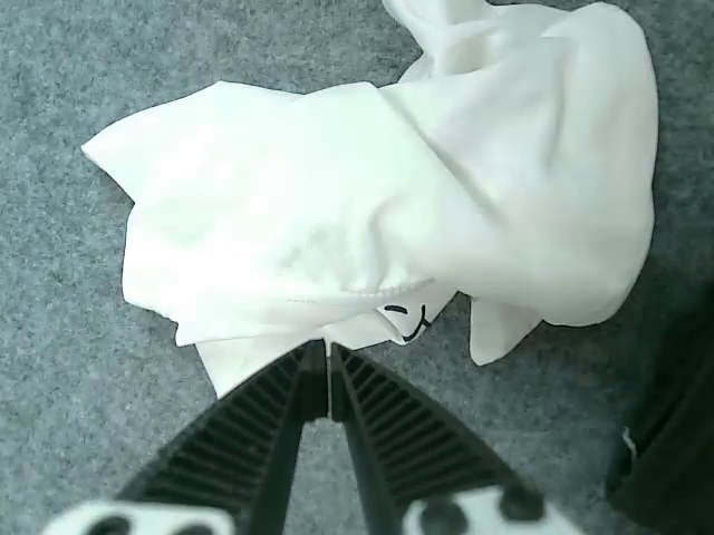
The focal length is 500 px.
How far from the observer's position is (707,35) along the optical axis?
0.21m

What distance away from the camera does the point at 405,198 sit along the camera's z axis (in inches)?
6.95

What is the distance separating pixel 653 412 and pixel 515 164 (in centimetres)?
11.7

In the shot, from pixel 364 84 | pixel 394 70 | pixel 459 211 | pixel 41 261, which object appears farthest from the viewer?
pixel 41 261

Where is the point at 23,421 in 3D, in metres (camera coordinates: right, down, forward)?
(-0.166, 0.076, 0.252)

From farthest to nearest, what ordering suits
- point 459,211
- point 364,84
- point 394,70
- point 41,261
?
point 41,261 > point 394,70 > point 364,84 > point 459,211

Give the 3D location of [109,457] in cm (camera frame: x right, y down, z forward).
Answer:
(-11.8, 9.1, 24.4)

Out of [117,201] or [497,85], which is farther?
[117,201]

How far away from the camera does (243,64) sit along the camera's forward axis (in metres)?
0.25

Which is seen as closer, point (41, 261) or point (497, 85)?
point (497, 85)

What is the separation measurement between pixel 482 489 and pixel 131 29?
27.2 cm

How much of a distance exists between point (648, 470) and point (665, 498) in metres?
0.01

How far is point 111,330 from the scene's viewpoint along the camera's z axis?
0.25m

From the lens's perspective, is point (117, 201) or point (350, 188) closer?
point (350, 188)

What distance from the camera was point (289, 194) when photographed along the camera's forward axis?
19.6 centimetres

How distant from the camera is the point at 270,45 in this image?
0.804ft

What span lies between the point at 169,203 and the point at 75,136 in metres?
0.08

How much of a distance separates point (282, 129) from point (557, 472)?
184mm

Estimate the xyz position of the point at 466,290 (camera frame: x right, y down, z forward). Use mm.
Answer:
(41, 8, 185)

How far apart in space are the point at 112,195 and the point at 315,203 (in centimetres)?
12.5

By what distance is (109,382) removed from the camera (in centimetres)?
24.6

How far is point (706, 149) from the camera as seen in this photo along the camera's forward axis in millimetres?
213

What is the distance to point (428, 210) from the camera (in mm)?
176
